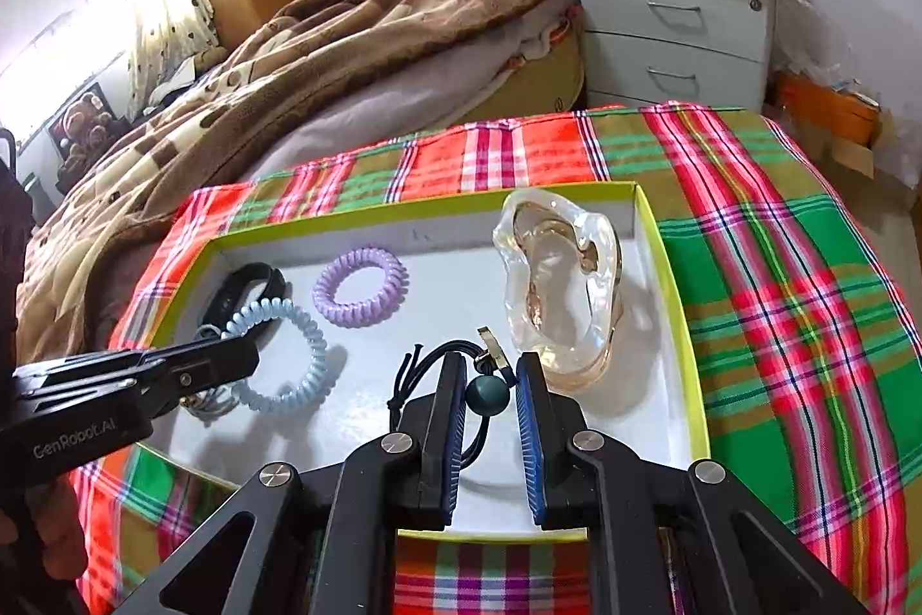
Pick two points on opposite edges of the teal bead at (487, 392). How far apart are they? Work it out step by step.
Real span: about 1.2 cm
Opposite edges: (487, 375), (487, 416)
Span in the image = 416 - 375 = 41 px
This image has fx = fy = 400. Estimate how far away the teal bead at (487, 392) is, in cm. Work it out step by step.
Distance from the camera = focal length * real span / span in the image = 400 * 1.2 / 41 = 11.7 cm
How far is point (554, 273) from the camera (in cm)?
19.2
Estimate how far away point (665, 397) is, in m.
0.140
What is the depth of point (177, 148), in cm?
60.3
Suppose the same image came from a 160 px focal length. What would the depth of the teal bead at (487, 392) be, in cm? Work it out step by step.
Distance from the camera = focal length * real span / span in the image = 160 * 1.2 / 41 = 4.7 cm
